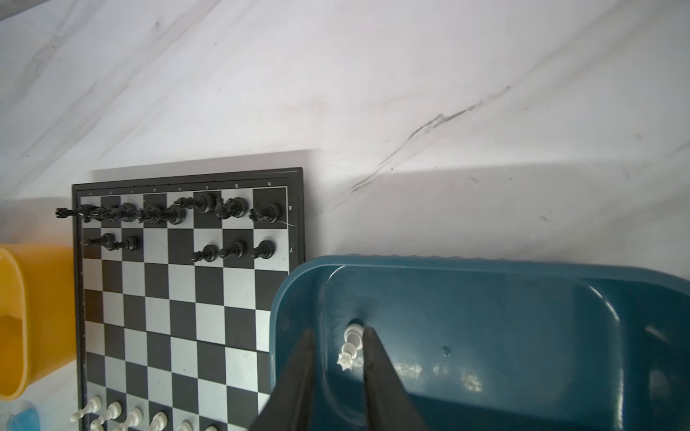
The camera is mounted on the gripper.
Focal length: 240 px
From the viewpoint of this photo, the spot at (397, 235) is 20.7 cm away.
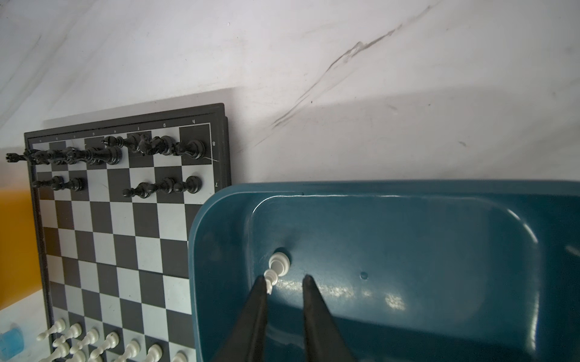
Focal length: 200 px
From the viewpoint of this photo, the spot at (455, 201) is 14.6 cm away.
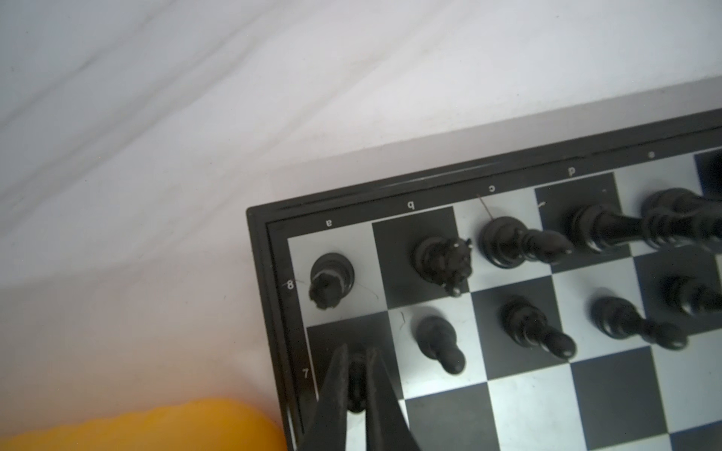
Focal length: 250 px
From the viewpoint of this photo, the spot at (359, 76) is 13.0 cm away.
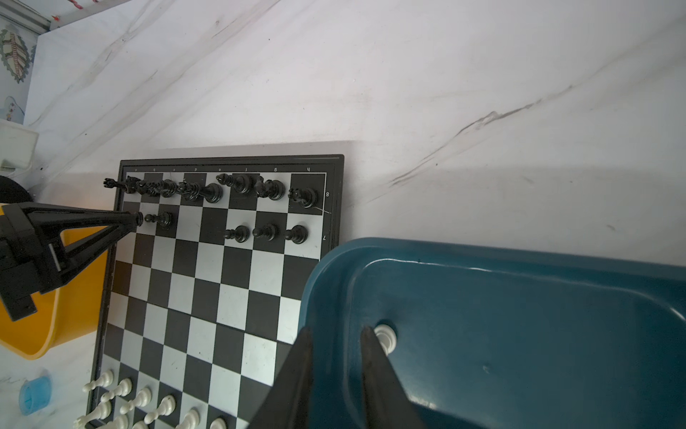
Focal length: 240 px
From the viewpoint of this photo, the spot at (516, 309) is 16.9 cm away.
